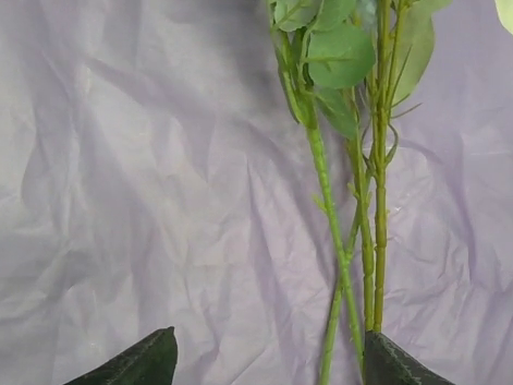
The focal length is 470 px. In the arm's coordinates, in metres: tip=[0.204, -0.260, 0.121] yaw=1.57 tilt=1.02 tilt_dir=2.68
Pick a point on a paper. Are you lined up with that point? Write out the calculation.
Paper: at (71, 180)
Spot straight below the gripper: (150, 315)
Offset right in the picture ~ -0.039 m
Offset up in the picture ~ 0.062 m
Picture right, in the arm's axes = (cos(yaw), sin(yaw)) = (cos(1.57), sin(1.57)) = (0.001, 1.000)
Picture up, in the arm's axes = (-sin(yaw), cos(yaw)) = (-1.000, 0.001)
Move = offset right * picture right + offset up * picture up = -0.039 * (0.001, 1.000) + 0.062 * (-1.000, 0.001) = (-0.062, -0.039) m
New position = tip + move = (0.204, -0.260) + (-0.062, -0.039) = (0.142, -0.299) m
Distance to move = sqrt((-0.062)**2 + (-0.039)**2) = 0.073 m
Lined up (within 0.02 m)? 0.073 >= 0.02, so no
